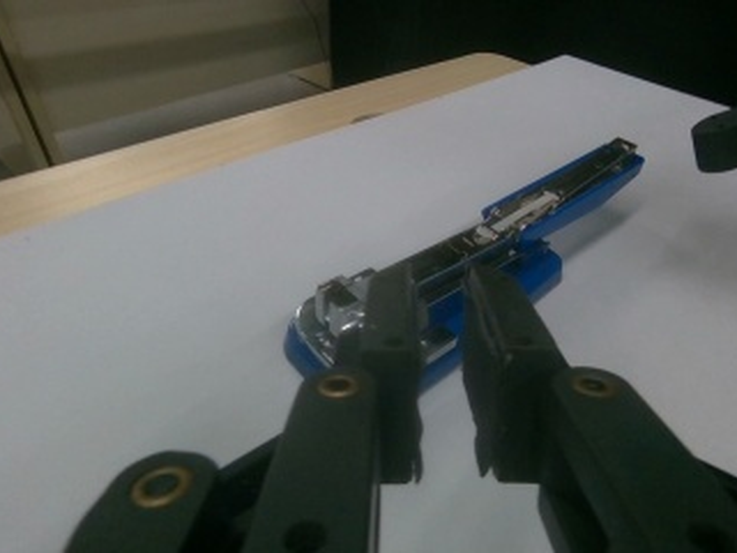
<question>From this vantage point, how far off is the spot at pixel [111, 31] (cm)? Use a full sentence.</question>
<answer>The spot at pixel [111, 31] appears at a camera distance of 121.9 centimeters.</answer>
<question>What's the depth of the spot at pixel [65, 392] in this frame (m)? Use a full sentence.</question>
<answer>The z-distance from the camera to the spot at pixel [65, 392] is 0.186 meters.</answer>
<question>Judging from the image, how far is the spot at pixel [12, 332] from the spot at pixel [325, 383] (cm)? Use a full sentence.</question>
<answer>The Euclidean distance from the spot at pixel [12, 332] to the spot at pixel [325, 383] measures 18.9 centimeters.</answer>
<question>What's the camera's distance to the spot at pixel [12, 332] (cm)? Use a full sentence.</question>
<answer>The distance between the lens and the spot at pixel [12, 332] is 20.6 centimeters.</answer>
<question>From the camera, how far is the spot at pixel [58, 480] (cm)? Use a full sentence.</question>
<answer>Measured from the camera, the spot at pixel [58, 480] is 16.1 centimeters away.</answer>
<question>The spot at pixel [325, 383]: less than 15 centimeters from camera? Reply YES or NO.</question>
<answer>YES</answer>
